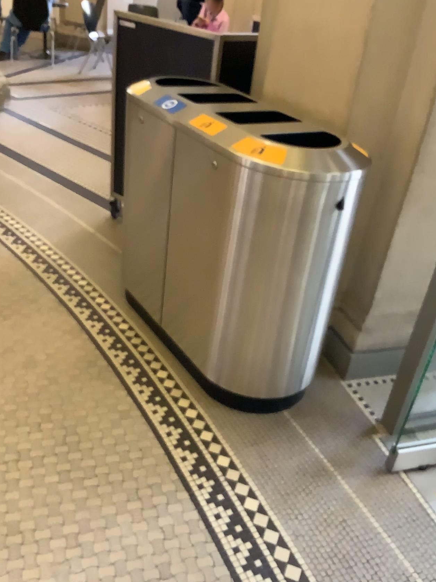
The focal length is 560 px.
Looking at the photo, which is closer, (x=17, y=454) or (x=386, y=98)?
(x=17, y=454)

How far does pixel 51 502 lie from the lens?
1741 millimetres

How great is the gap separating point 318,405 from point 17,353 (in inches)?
49.5

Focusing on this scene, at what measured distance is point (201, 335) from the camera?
7.00 ft

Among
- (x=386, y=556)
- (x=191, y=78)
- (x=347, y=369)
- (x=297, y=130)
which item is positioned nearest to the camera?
(x=386, y=556)

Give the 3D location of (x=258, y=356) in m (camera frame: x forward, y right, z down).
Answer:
(2.02, 0.15, 0.24)

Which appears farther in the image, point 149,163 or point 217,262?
point 149,163

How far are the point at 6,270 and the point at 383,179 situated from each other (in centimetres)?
189

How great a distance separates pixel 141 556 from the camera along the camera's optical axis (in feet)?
5.29

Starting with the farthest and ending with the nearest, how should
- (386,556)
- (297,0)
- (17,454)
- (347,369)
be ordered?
(347,369)
(297,0)
(17,454)
(386,556)

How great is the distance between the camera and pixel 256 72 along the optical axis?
8.14 feet

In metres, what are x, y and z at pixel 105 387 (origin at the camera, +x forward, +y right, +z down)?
(2.22, -0.44, 0.38)

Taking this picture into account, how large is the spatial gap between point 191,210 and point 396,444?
3.81 feet

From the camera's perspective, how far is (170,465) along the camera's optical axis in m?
1.91

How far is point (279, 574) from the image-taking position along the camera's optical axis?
1607 mm

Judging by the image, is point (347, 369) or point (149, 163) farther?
point (347, 369)

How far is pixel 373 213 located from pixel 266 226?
27.7 inches

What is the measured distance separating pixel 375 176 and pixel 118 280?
4.56ft

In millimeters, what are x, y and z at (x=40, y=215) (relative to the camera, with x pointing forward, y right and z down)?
(3465, -1090, -461)

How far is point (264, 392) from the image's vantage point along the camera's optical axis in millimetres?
2111

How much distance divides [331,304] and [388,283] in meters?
0.30

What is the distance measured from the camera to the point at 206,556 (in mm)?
1633

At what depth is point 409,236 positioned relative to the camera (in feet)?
7.33
